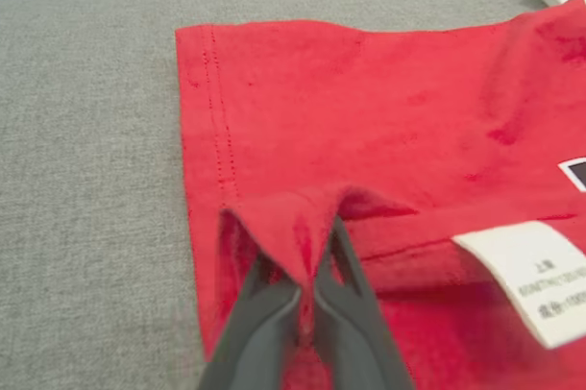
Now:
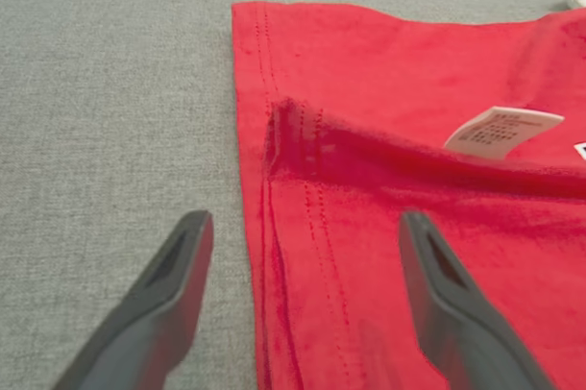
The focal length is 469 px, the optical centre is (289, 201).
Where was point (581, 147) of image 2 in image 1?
[566, 166]
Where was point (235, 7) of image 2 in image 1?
[179, 33]
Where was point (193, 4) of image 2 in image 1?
[137, 28]
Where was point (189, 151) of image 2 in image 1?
[132, 210]
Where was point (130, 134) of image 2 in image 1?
[65, 196]
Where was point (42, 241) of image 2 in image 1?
out of view
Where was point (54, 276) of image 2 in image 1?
out of view
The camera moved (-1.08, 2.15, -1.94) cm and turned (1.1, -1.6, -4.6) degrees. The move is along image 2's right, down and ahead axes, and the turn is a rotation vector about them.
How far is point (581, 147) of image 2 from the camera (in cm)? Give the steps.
In image 1: (566, 166)
Lens distortion: small
With the camera's turn undone = (566, 166) rotated by (-1.1, 1.6, 4.6) degrees = (585, 198)
Shift in y = 198 − 147 = 51 px
Pixels from centre = 198 − 201 = -3 px
Depth = (focal length × move down − pixels from centre × move ahead) / shift = (469 × 2.15 − (-3) × (-1.94)) / 51 = (1008.35 − 5.82) / 51 = 1002.53 / 51 = 19.7 cm
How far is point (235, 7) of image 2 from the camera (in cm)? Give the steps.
In image 1: (179, 33)
Lens distortion: small
With the camera's turn undone = (179, 33) rotated by (-1.1, 1.6, 4.6) degrees = (207, 36)
Shift in y = 36 − 7 = 29 px
Pixels from centre = 36 − 201 = -165 px
Depth = (focal length × move down − pixels from centre × move ahead) / shift = (469 × 2.15 − (-165) × (-1.94)) / 29 = (1008.35 − 320.1) / 29 = 688.25 / 29 = 23.7 cm
